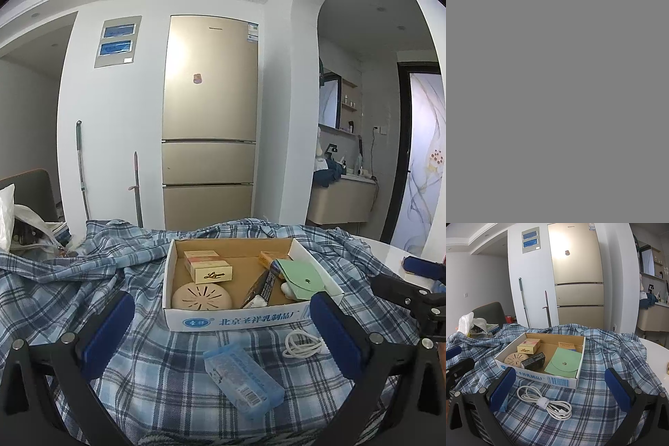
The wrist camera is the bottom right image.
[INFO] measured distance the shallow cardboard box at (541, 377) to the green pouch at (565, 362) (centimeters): 7.0
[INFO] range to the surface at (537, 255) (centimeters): 134.3
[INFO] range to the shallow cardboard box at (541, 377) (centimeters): 22.4
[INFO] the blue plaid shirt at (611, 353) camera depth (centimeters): 29.9
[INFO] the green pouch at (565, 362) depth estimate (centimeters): 25.2
